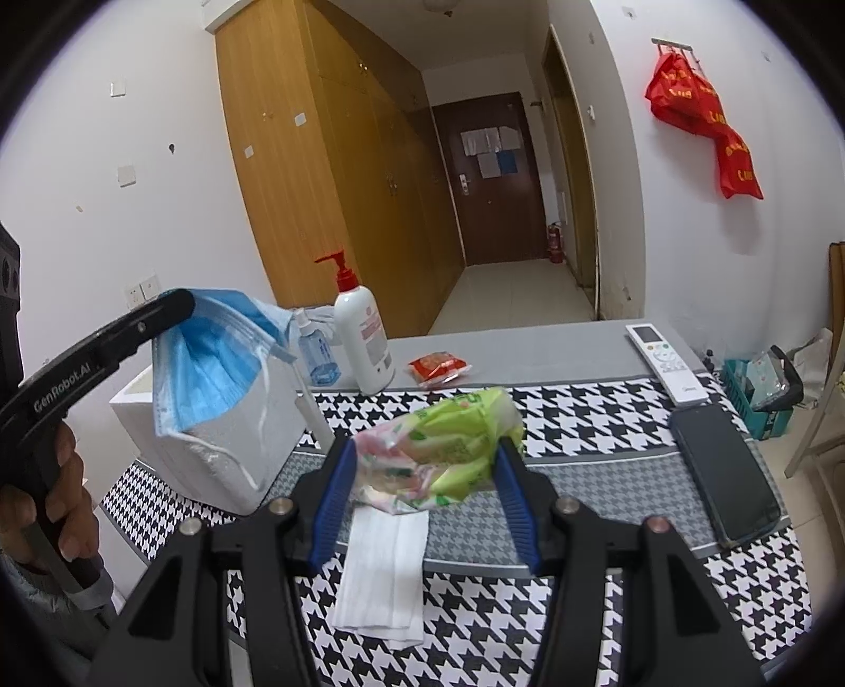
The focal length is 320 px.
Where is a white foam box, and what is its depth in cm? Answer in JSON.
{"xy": [233, 439], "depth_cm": 28.0}
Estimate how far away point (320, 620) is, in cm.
18.3
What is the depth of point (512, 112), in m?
2.73
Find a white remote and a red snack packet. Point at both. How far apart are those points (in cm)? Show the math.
White remote: pixel (666, 362), depth ≈ 32.2 cm
Red snack packet: pixel (439, 368), depth ≈ 42.5 cm
Difference across the image ≈ 28.3 cm
Depth difference = 42.5 − 32.2 = 10.3 cm
Distance = √(difference across the image² + depth difference²) = √(28.3² + 10.3²) = 30.1 cm
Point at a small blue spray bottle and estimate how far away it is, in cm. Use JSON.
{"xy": [315, 349], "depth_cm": 48.9}
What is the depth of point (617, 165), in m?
1.05
